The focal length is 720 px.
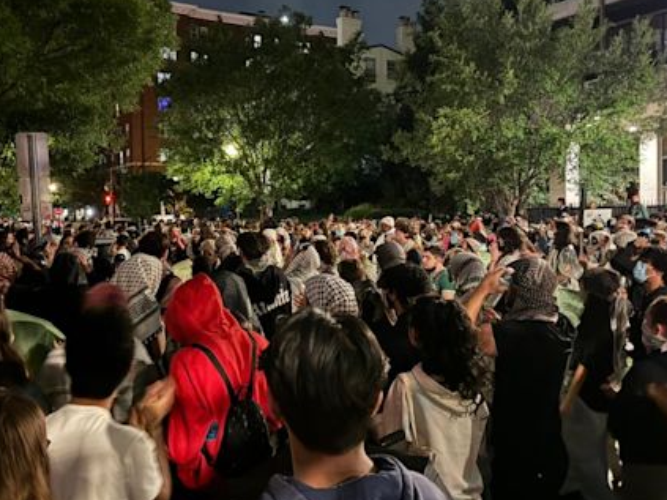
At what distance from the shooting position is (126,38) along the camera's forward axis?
49.7ft

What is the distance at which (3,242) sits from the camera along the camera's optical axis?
389 inches

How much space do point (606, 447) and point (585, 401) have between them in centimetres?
48

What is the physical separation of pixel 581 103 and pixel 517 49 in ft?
8.40

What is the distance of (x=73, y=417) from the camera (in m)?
2.62

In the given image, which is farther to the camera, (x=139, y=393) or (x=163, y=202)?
(x=163, y=202)

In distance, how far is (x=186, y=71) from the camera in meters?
34.1

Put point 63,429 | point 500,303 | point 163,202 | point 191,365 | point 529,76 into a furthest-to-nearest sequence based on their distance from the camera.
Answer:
point 163,202 > point 529,76 > point 500,303 > point 191,365 > point 63,429

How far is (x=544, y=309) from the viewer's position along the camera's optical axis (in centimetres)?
464

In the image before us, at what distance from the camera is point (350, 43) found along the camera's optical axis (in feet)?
121

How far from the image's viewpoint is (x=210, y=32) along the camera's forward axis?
35118mm

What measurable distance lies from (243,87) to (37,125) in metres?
17.4

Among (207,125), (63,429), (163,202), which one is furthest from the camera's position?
(163,202)

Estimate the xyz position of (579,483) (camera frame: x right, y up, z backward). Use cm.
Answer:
(177, -168, -539)

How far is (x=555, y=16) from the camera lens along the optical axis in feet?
121

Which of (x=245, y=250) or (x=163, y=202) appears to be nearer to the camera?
(x=245, y=250)

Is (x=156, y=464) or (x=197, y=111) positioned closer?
(x=156, y=464)

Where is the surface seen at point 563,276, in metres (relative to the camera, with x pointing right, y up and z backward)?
(2.92, -0.34, -9.43)

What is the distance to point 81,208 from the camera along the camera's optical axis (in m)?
72.4

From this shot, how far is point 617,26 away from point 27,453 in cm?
3827

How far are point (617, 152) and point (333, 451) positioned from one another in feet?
75.6

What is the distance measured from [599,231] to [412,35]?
25.9 meters

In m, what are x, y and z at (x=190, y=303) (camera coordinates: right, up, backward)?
(-0.71, -0.26, -3.54)
